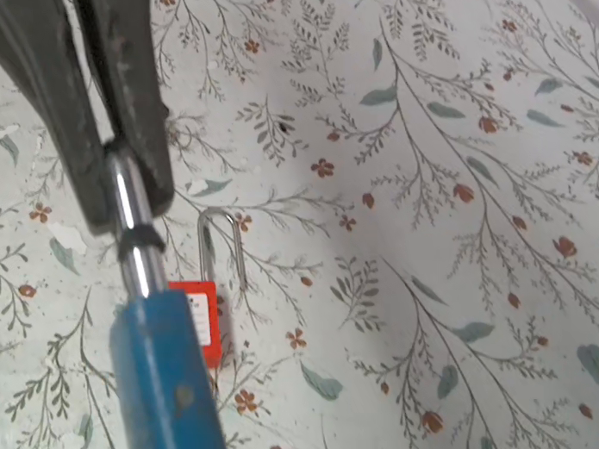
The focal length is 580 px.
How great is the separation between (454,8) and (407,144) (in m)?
0.177

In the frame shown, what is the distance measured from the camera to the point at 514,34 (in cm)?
57.6

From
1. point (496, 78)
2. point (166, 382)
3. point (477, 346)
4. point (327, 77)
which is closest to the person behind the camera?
point (166, 382)

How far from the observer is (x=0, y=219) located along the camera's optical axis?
363 millimetres

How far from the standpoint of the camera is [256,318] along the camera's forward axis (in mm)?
377

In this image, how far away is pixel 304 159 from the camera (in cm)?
44.9

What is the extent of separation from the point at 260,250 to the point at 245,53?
178 millimetres

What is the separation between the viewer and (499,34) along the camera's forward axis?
1.874 feet

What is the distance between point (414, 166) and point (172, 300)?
1.256 ft

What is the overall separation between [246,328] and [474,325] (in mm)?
150

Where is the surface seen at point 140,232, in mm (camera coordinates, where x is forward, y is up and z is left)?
(110, -1, 31)

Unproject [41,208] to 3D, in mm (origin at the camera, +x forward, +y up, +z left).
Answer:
(375, 10, 179)

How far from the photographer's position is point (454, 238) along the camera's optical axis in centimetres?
44.6

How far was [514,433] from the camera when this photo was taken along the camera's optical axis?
386 mm

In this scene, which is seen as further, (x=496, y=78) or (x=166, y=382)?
(x=496, y=78)

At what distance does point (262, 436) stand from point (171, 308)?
0.258 m

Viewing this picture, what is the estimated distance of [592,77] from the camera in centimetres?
56.8

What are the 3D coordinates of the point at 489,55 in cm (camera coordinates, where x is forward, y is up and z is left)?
(55.3, 14.4, -16.2)

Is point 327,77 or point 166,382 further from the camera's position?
point 327,77

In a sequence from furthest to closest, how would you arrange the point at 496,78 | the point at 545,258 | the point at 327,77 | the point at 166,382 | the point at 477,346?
1. the point at 496,78
2. the point at 327,77
3. the point at 545,258
4. the point at 477,346
5. the point at 166,382

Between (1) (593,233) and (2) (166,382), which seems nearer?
(2) (166,382)

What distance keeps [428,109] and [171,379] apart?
436 mm

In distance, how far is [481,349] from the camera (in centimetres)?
40.9
